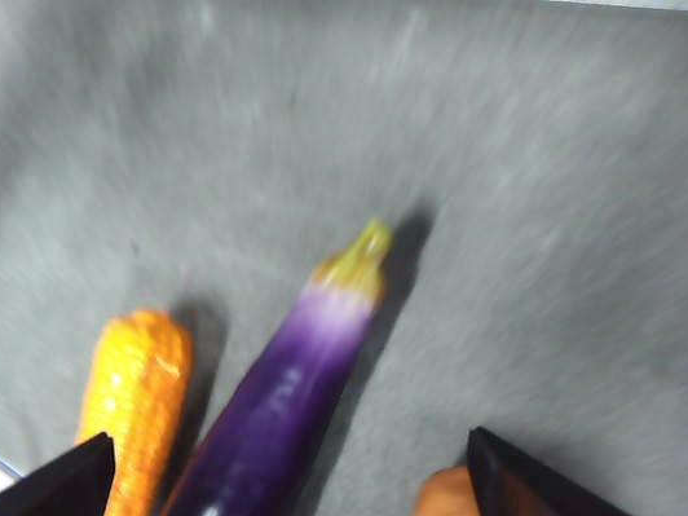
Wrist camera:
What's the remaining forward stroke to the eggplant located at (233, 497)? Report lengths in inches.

Approximately 3.0 inches

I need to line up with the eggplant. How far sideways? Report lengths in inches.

Left 0.9 inches

